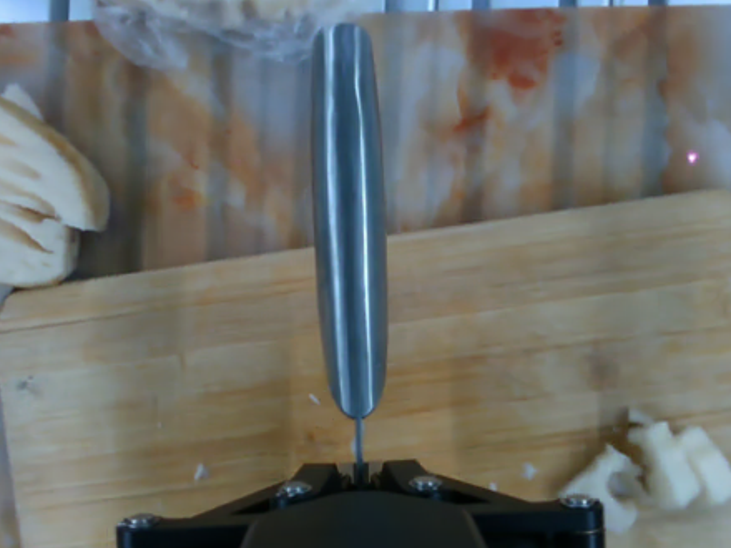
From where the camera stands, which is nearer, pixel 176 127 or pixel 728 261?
pixel 728 261

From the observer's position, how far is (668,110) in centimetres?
34.4

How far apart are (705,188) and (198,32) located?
0.800 feet

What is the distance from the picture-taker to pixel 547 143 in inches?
13.68

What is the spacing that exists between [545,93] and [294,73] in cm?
11.8

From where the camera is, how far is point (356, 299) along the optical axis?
165 mm

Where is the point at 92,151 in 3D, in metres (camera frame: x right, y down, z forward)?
(-0.131, -0.059, 0.362)

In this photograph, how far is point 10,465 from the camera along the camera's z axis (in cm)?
34.2

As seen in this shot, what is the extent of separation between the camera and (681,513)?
322 mm

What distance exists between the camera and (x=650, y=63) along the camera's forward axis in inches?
13.59

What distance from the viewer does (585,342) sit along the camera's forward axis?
326mm

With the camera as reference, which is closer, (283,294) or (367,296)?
(367,296)

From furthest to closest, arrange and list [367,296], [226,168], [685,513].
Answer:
[226,168], [685,513], [367,296]

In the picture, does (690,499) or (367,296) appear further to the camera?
(690,499)

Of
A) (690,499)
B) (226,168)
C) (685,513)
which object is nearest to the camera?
(690,499)

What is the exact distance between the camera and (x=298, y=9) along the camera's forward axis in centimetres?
34.2

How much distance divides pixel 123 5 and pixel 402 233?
0.162 metres

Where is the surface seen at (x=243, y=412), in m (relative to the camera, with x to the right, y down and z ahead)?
(-0.055, 0.062, 0.336)

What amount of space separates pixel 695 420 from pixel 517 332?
0.084 meters

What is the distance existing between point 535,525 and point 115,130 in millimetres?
301

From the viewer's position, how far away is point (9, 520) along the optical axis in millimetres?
360

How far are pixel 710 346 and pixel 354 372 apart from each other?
0.709 feet

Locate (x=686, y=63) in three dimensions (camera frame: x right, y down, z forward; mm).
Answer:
(147, -96, 344)
